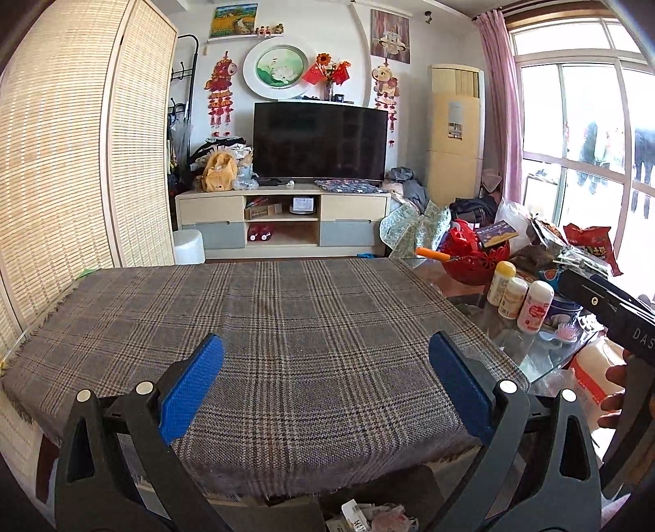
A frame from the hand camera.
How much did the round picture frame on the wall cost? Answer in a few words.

Can't tell from the photo.

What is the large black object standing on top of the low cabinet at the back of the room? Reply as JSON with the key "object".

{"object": "television"}

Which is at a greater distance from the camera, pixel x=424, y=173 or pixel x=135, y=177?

pixel x=424, y=173

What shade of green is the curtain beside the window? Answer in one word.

Pink

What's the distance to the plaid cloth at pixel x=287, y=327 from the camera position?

approximately 16.4 inches

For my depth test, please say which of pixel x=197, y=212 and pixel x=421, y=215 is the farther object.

pixel x=421, y=215

